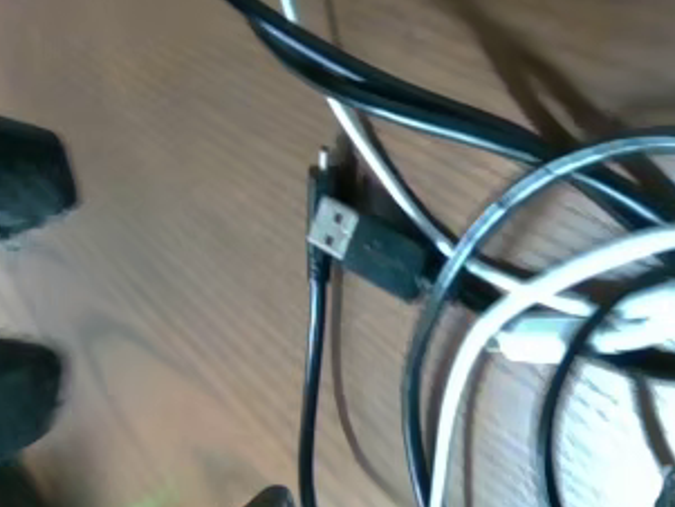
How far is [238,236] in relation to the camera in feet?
0.767

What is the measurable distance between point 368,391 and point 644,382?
3.35 inches

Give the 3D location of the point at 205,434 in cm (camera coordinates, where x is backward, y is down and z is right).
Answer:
(-28.5, 6.9, -4.9)

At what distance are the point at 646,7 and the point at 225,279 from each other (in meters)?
0.164

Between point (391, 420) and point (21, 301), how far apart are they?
0.292 m

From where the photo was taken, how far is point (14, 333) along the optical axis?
1.465 ft

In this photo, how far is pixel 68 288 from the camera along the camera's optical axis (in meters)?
0.363

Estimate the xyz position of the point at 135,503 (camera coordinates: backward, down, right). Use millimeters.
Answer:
(-360, 120, -94)

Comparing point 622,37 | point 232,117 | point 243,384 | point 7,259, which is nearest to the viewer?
point 622,37

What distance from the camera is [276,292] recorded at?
224mm

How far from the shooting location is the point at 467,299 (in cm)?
15.9

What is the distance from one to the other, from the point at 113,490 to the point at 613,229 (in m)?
0.321

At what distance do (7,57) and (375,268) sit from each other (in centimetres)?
25.3

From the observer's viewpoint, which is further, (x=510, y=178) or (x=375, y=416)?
(x=375, y=416)

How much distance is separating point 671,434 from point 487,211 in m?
0.057

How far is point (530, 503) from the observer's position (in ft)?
0.525

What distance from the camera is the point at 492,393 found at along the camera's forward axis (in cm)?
16.3

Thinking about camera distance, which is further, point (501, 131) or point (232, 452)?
point (232, 452)

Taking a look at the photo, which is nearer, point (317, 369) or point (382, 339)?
point (382, 339)

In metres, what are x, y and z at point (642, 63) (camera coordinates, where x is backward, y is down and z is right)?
(-0.119, -0.033, 0.052)

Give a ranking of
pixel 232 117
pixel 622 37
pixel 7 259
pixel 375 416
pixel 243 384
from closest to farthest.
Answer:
pixel 622 37 < pixel 375 416 < pixel 232 117 < pixel 243 384 < pixel 7 259

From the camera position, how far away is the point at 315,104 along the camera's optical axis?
19.1 centimetres

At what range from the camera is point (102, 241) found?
0.320m
